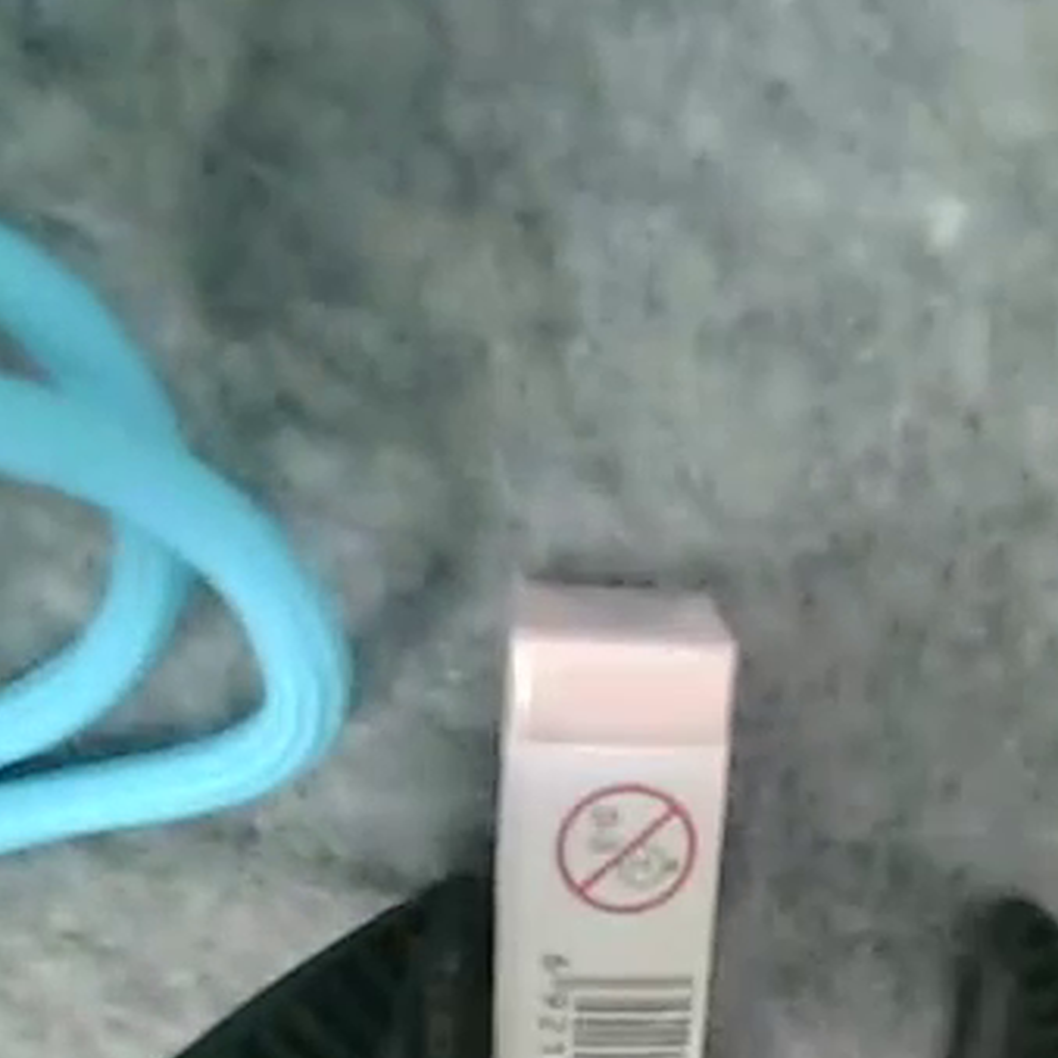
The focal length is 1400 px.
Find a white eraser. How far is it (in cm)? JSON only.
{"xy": [619, 675], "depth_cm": 9.8}
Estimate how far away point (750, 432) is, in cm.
10.4
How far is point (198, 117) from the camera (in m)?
0.10
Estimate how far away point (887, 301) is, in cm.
10.1
